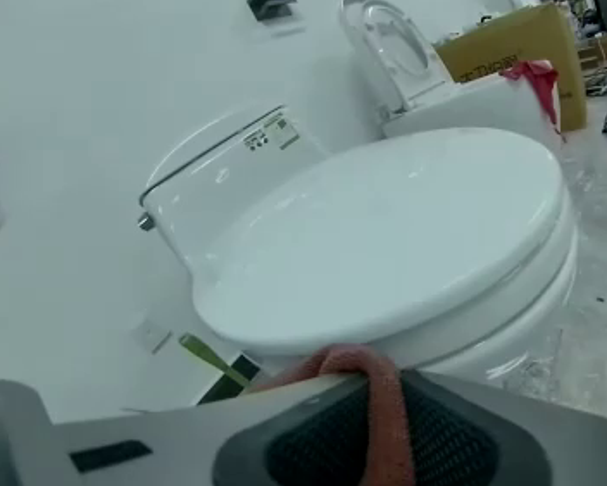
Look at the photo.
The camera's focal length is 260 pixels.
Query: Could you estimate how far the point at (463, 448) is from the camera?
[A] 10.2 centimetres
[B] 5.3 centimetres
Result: [B] 5.3 centimetres
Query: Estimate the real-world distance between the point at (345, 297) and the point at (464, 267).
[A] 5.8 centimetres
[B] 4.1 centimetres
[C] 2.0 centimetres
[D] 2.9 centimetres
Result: [A] 5.8 centimetres
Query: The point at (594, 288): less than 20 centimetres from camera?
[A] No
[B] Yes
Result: [A] No
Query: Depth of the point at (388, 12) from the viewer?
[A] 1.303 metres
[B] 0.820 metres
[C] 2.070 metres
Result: [B] 0.820 metres
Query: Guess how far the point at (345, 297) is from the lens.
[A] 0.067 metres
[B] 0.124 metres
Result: [B] 0.124 metres
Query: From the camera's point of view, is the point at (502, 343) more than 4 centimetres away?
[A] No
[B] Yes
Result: [B] Yes
